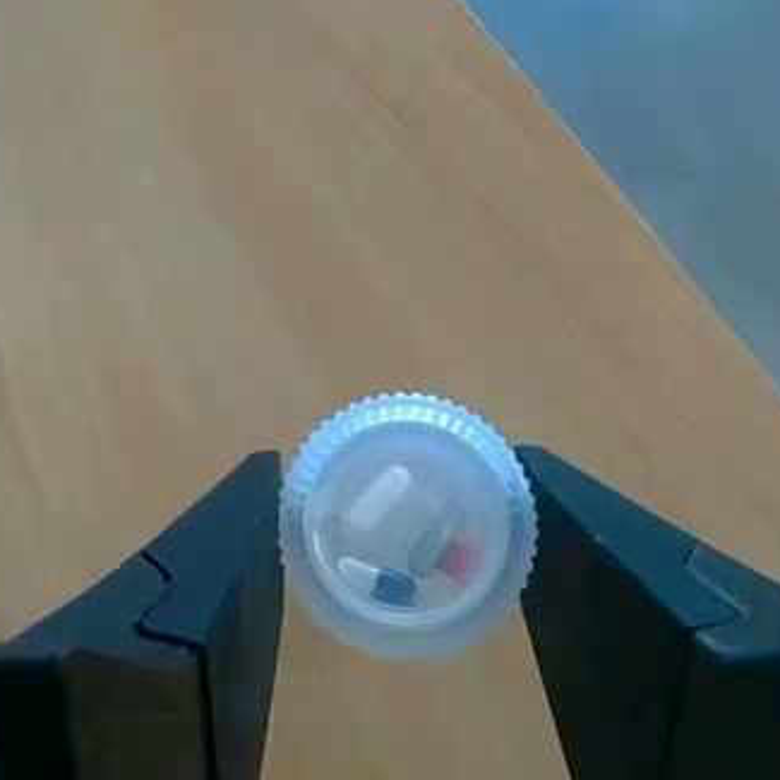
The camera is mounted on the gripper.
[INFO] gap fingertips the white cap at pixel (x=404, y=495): 1.7 centimetres.
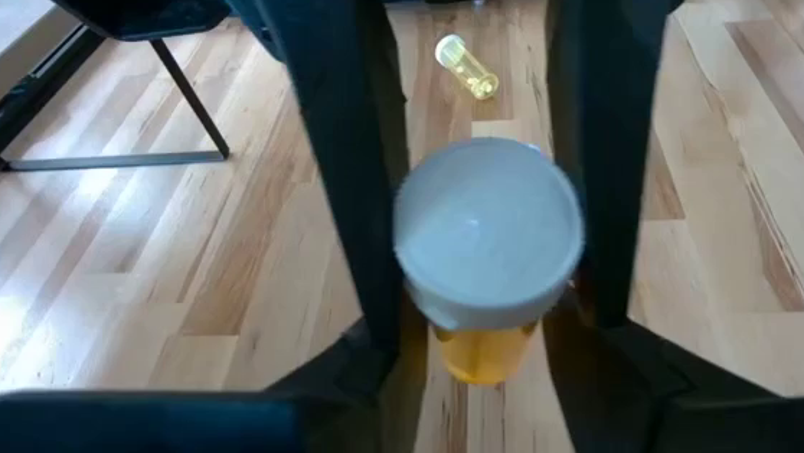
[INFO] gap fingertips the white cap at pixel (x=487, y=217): 4.6 centimetres.
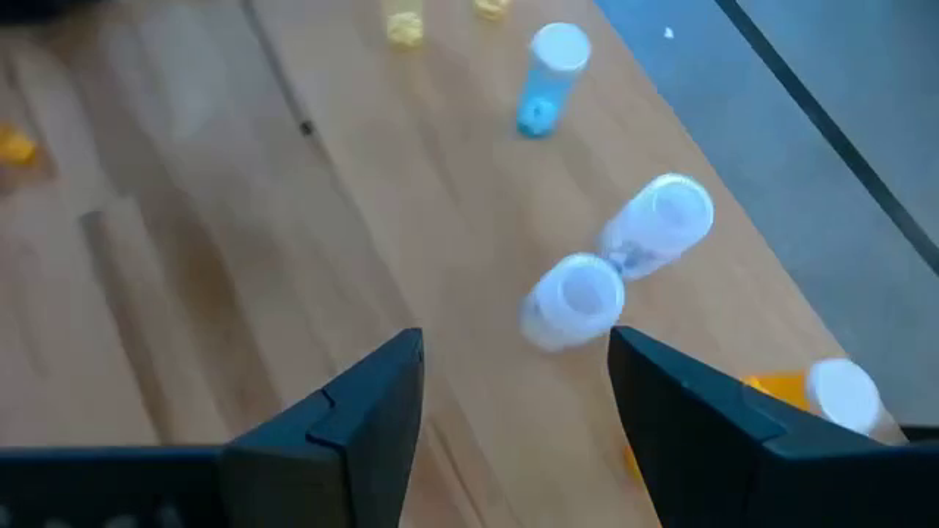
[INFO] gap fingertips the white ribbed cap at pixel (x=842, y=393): 15.2 centimetres.
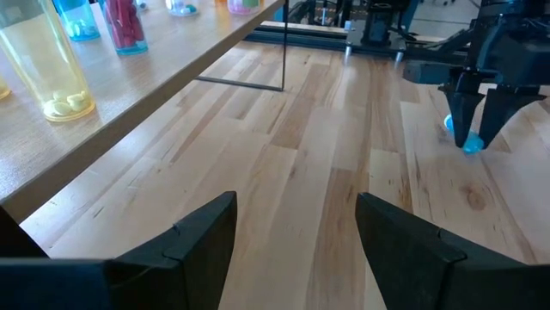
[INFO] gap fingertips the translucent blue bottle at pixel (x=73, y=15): 23.3 centimetres.
